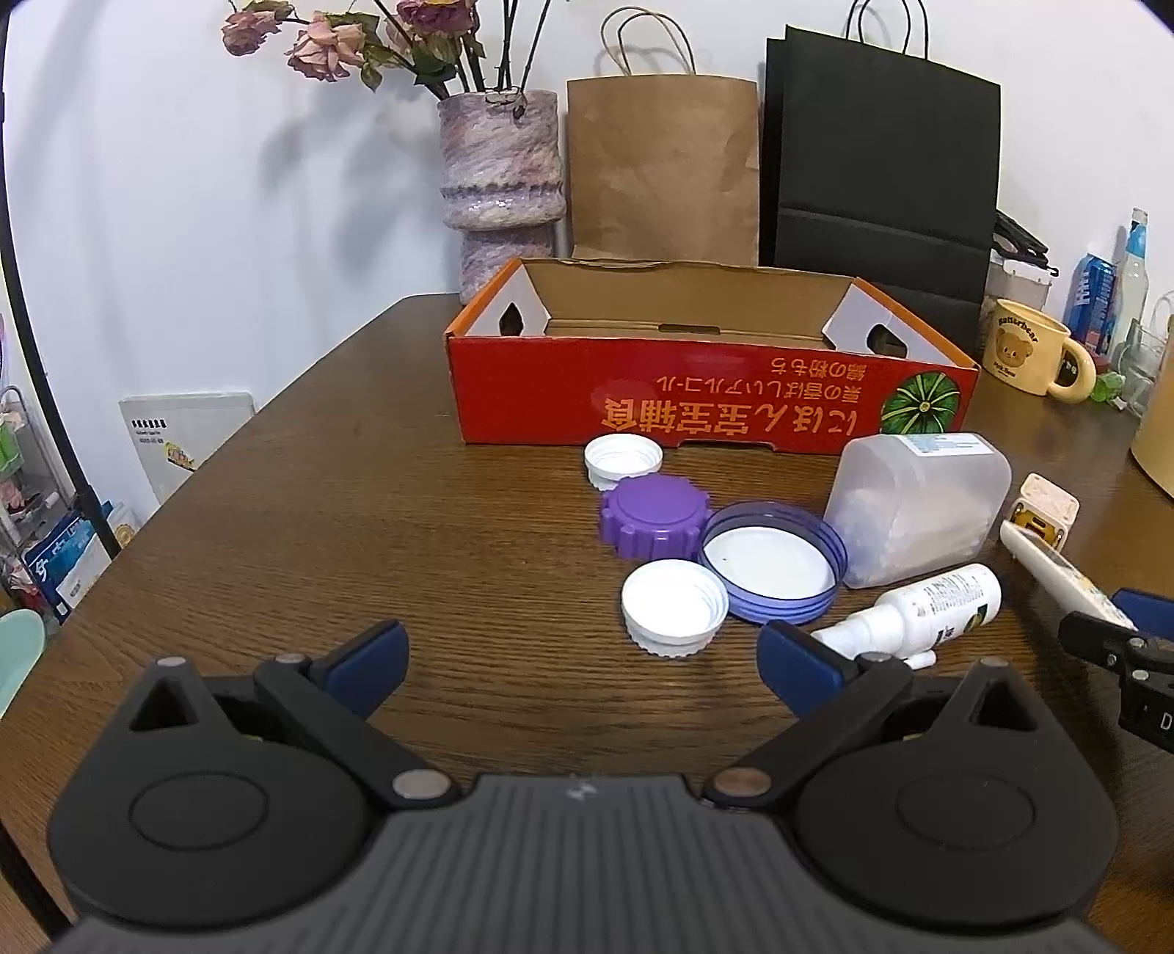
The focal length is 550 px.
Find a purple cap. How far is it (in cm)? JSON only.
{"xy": [654, 518], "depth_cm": 24.6}
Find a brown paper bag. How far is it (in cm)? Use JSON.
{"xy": [662, 153], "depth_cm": 49.3}
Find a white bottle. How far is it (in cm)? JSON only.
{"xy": [915, 617], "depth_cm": 17.9}
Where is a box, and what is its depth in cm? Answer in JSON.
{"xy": [564, 352], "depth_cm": 29.2}
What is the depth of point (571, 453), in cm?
32.5
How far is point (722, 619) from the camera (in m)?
0.198
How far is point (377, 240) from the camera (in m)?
0.643
